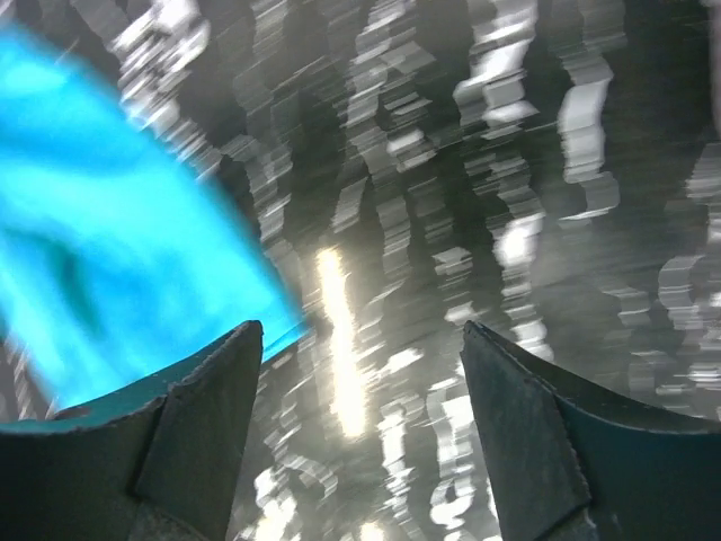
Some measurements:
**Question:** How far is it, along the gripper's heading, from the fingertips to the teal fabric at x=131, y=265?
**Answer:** Along where the gripper points, the separation between its tips and the teal fabric at x=131, y=265 is 4.6 in.

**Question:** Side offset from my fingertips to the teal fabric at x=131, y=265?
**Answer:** The lateral shift required before the jaws line up with the teal fabric at x=131, y=265 is 6.2 in left.

